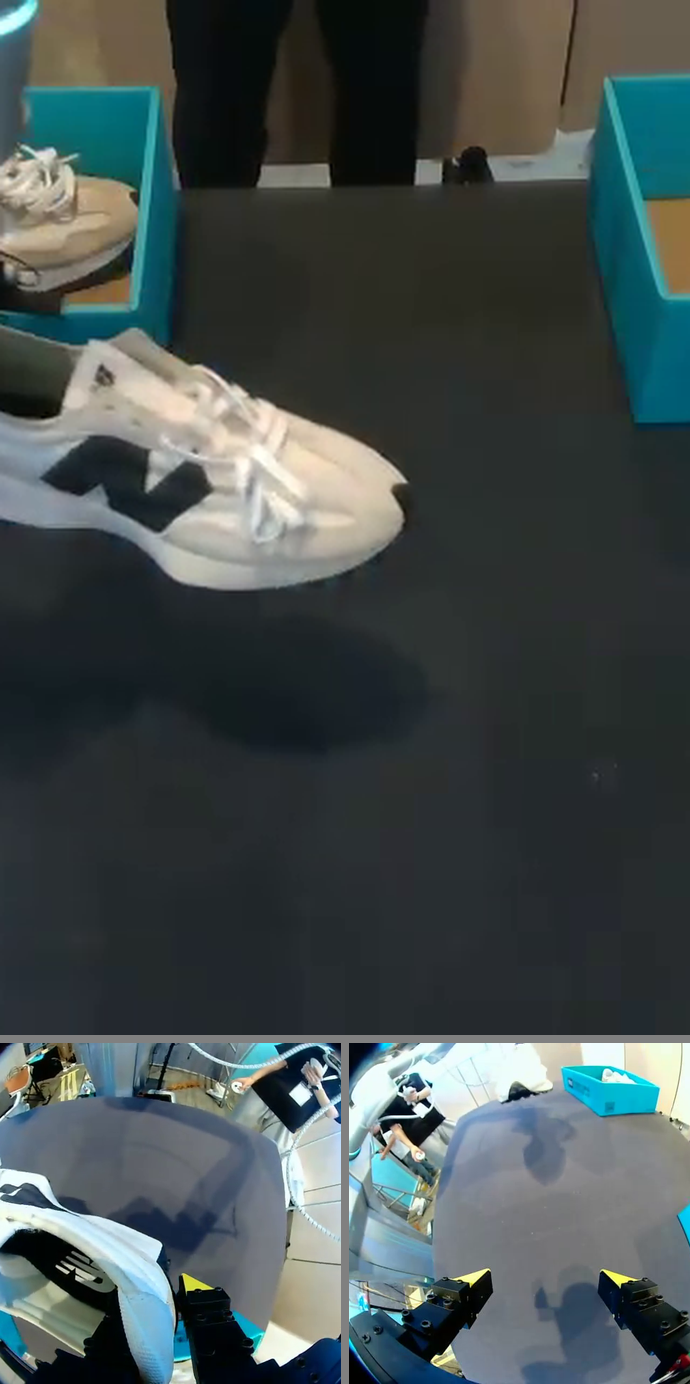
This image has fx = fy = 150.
viewer distance to the worktop at pixel 543,1185: 34.4 centimeters
the surface at 467,1212 vs the surface at 520,1108 farther: the surface at 520,1108
the surface at 656,1206 z distance from camera: 22.4 centimeters
the surface at 529,1199 distance from lens: 34.1 centimeters
viewer distance to the surface at 515,1319: 24.5 centimeters
viewer distance to the surface at 488,1157: 46.3 centimeters
